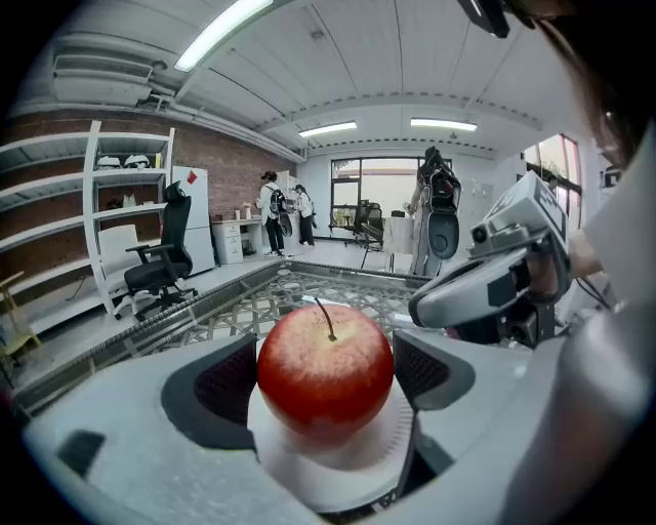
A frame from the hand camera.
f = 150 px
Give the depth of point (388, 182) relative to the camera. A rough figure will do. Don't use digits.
four hundred centimetres
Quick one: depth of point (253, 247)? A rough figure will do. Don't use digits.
three hundred eleven centimetres
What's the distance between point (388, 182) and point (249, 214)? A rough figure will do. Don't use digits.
three hundred seventy-five centimetres
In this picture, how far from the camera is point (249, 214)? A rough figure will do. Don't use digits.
three hundred three centimetres
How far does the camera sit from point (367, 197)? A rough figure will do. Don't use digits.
four hundred thirty-two centimetres
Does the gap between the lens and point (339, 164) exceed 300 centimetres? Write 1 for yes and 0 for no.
1
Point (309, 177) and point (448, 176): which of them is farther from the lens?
point (309, 177)
